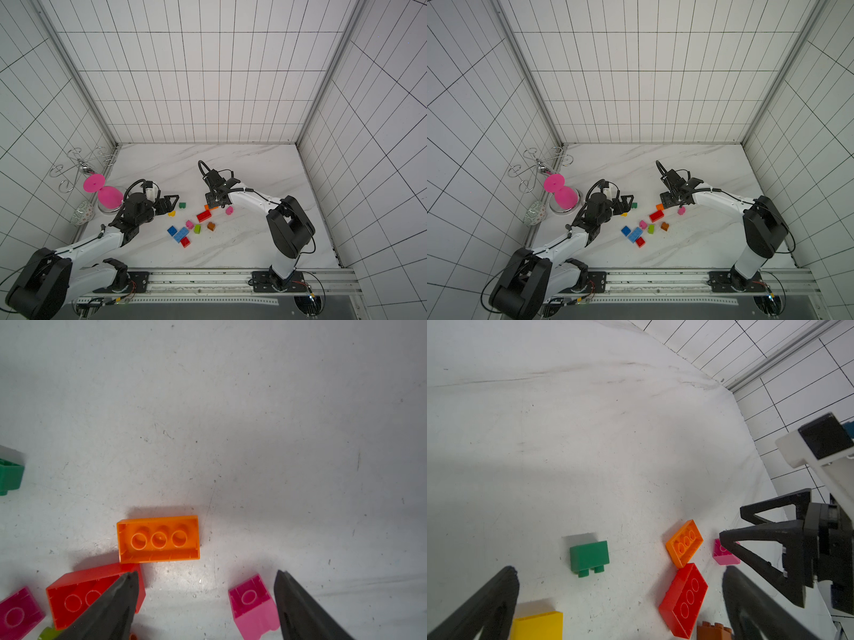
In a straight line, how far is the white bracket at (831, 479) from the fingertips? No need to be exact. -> About 8 inches.
